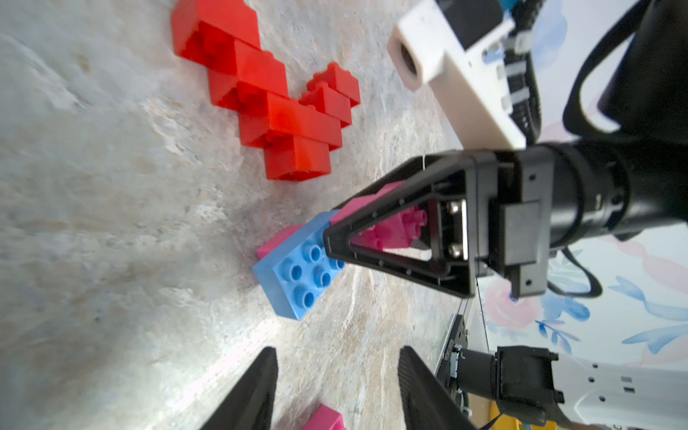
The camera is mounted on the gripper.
- How far is the pink block at pixel (x=330, y=415) displaced sideways from the gripper fingers in centimeters?
- 0.6 cm left
- What two moves in the plane normal to the approach direction would put the TCP in line with the blue brick at pixel (x=295, y=272) in centimeters?
- 2.3 cm left; 0.9 cm up
- Specify the displacement of the fingertips to the red lego at pixel (x=335, y=76), resolved along the gripper's left-right, up-down and forward-back axes. Measure in centimeters.
- 0.2 cm left; 9.5 cm up; 13.9 cm forward
- In its own camera frame, must the tool tip rise or drop to point straight at the pink block at pixel (x=330, y=415)?
- down
- Give the along-axis distance from the fingertip plane to the pink block at pixel (x=330, y=415). Measure in centimeters.
- 3.4 cm
